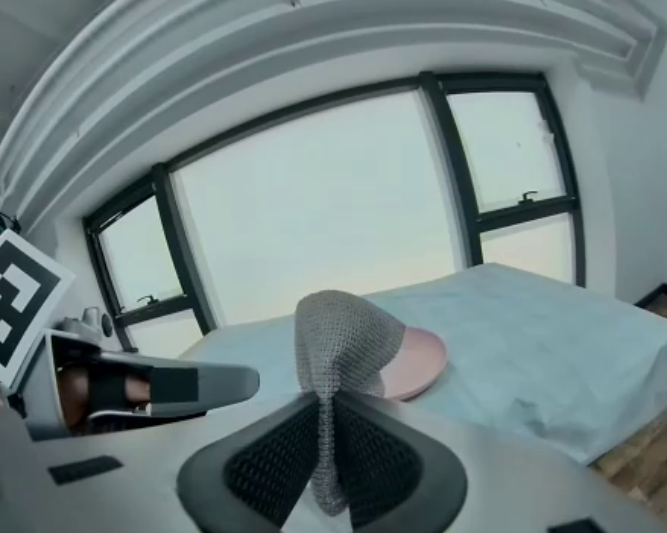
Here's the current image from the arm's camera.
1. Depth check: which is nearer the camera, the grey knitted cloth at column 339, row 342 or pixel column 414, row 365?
the grey knitted cloth at column 339, row 342
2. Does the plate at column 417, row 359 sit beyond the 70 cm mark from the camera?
no
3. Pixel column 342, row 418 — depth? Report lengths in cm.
~8.8 cm
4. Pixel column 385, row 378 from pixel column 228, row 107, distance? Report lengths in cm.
~130.1 cm
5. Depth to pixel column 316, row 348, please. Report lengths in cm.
~11.2 cm
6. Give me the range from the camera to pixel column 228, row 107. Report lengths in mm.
~953 mm
